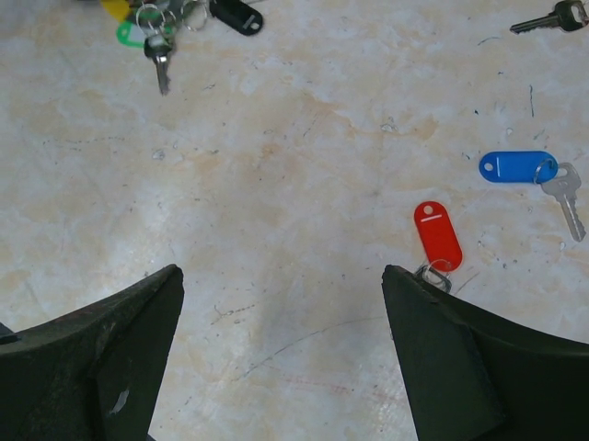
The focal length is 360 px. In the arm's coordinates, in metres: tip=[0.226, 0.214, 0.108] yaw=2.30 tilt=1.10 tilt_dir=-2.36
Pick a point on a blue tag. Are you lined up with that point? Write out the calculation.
Blue tag: pixel (535, 167)
Spot straight below the gripper: (301, 285)
Error right in the image ≈ 0.156 m
Error up in the image ≈ 0.076 m
Image right, in the arm's axes = (cos(yaw), sin(yaw)) = (cos(2.30), sin(2.30)) = (-0.666, 0.746)
Image up, in the arm's axes = (-sin(yaw), cos(yaw)) = (-0.746, -0.666)
Move = error right × image right + error up × image up = 0.156 × (-0.666, 0.746) + 0.076 × (-0.746, -0.666) = (-0.161, 0.066) m
New position = tip + move = (0.226, 0.214) + (-0.161, 0.066) = (0.065, 0.280) m
Distance to move = √((-0.161)² + 0.066²) = 0.174 m
Lined up (within 0.02 m)? 0.174 ≥ 0.02, so no
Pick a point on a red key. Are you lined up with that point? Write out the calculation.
Red key: pixel (433, 220)
Spot straight below the gripper: (301, 285)
Error right in the image ≈ 0.089 m
Error up in the image ≈ 0.043 m
Image right, in the arm's axes = (cos(yaw), sin(yaw)) = (cos(2.30), sin(2.30)) = (-0.666, 0.746)
Image up, in the arm's axes = (-sin(yaw), cos(yaw)) = (-0.746, -0.666)
Move = error right × image right + error up × image up = 0.089 × (-0.666, 0.746) + 0.043 × (-0.746, -0.666) = (-0.091, 0.038) m
New position = tip + move = (0.226, 0.214) + (-0.091, 0.038) = (0.135, 0.252) m
Distance to move = √((-0.091)² + 0.038²) = 0.099 m
Lined up (within 0.02 m)? 0.099 ≥ 0.02, so no
